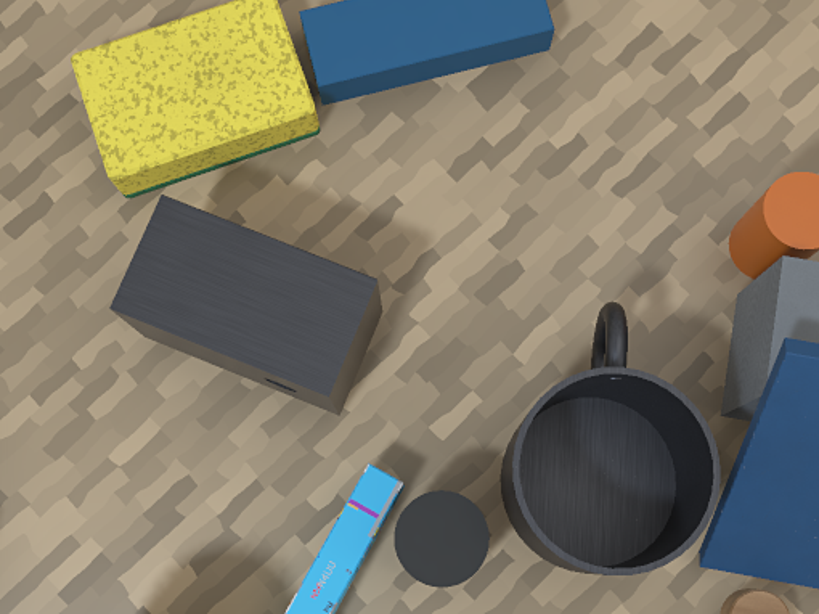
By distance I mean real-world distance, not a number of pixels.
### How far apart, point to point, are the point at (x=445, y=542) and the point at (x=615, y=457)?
111 mm.

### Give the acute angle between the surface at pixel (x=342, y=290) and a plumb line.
90 deg.

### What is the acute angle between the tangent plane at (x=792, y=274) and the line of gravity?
90 deg.

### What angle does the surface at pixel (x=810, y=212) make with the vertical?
90 deg.

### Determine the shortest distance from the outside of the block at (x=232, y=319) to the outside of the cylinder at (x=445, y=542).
58 mm.

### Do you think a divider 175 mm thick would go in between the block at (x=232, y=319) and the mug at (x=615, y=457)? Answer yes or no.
No.

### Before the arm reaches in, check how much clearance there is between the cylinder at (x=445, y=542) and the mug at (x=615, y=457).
14 mm.

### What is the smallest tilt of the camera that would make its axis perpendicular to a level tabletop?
11 deg.

